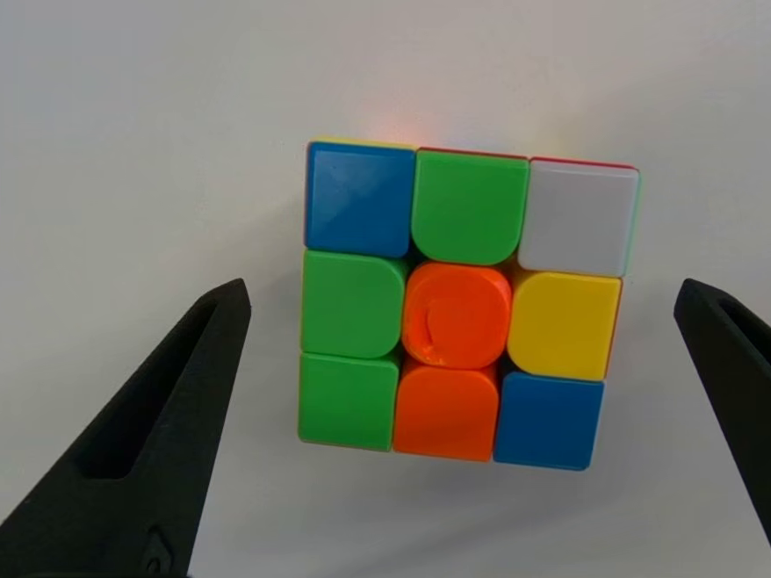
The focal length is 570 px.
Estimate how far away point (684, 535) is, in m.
0.172
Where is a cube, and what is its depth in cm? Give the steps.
Location: (580, 207)
Edge pixels: (571, 271), (586, 162)
Span in pixels = sqrt((586 - 571)**2 + (271 - 162)**2) = 110 px
Real span ~ 1.8 cm
Depth = focal length * real span / span in pixels = 570 * 1.8 / 110 = 9.3 cm
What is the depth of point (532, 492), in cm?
17.1
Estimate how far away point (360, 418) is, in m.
0.105
